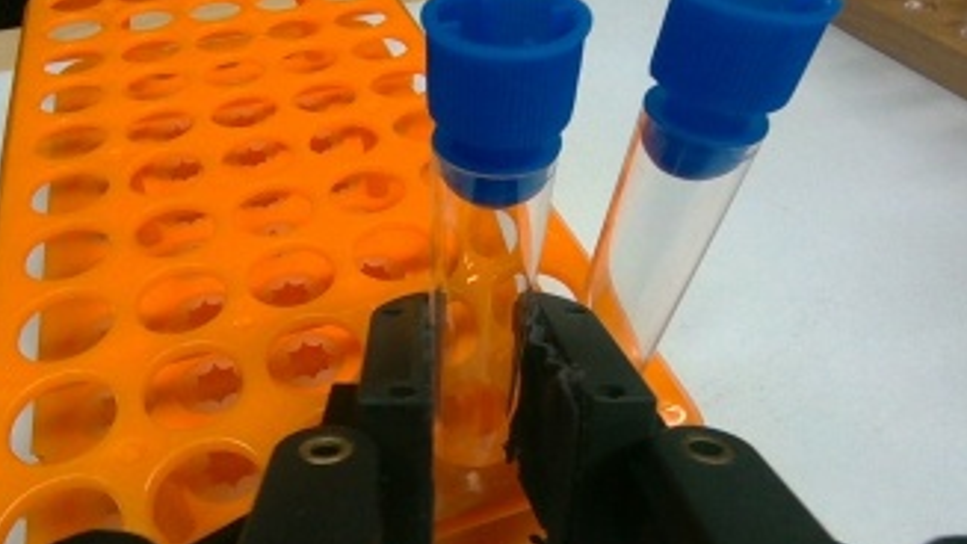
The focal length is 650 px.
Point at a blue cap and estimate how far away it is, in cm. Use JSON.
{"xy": [507, 25], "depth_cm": 5.8}
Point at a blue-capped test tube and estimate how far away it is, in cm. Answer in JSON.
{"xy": [746, 19], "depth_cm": 6.1}
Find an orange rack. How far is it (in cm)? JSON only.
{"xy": [211, 235], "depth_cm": 14.5}
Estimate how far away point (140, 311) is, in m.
0.13
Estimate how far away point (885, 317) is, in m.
0.19
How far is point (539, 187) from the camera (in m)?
0.06
